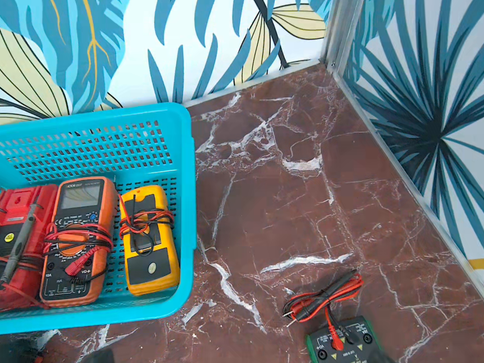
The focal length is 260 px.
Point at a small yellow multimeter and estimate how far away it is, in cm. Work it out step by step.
Location: (147, 219)
Opposite edges: (123, 242), (172, 237)
Size in the image = sqrt((172 - 123)^2 + (242 - 237)^2) = 49 px
Physical size ≈ 6.9 cm
Depth = focal length * physical size / size in the image = 260 * 6.9 / 49 = 36.6 cm
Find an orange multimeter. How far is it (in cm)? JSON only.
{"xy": [77, 240], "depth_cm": 35.3}
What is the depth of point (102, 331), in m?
0.36
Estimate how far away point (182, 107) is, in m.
0.36
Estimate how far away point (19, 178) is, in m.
0.44
